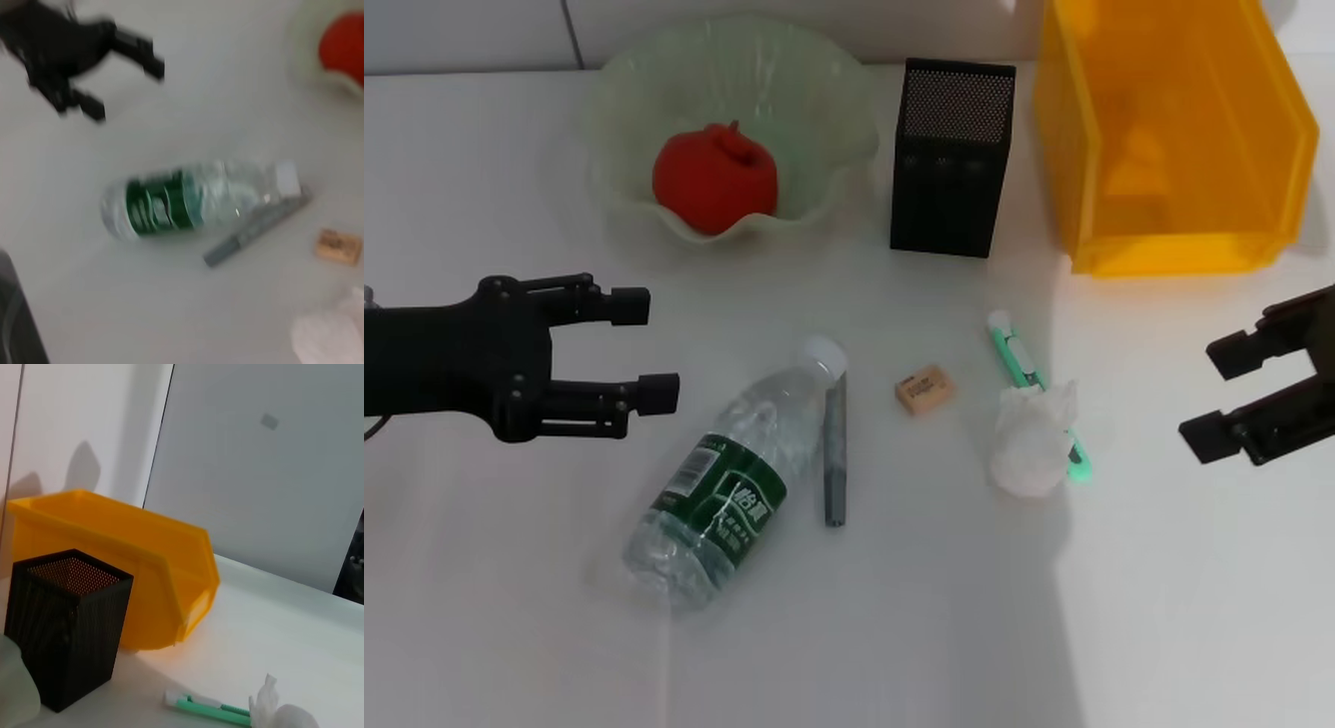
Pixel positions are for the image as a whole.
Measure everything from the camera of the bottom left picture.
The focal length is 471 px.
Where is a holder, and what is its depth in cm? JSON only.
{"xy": [66, 624], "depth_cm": 36.7}
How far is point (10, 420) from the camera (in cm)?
51.1
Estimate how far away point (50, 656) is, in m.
0.380
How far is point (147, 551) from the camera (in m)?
0.457
